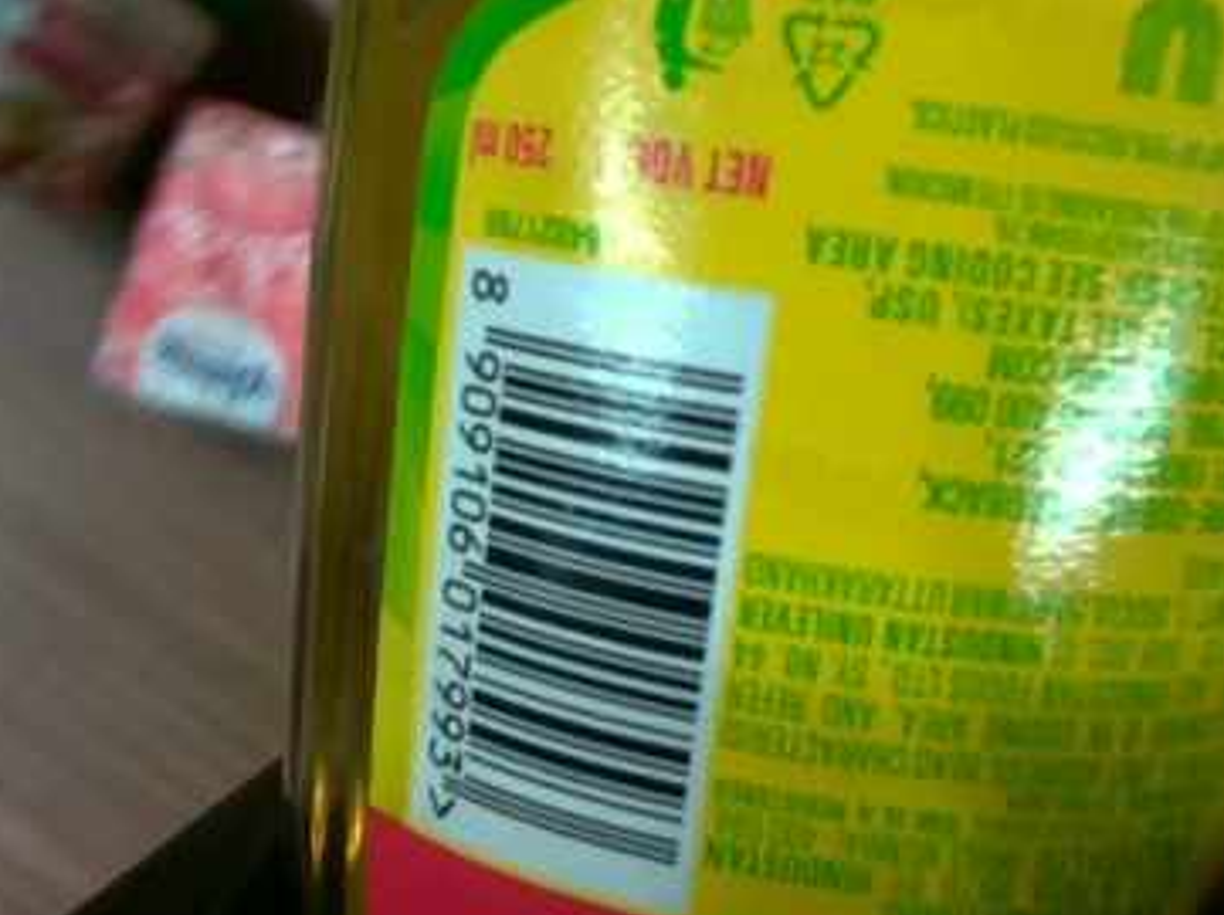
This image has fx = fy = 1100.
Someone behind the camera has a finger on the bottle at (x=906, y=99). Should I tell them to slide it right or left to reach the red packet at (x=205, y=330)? left
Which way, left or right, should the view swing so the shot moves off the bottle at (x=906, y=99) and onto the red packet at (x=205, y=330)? left
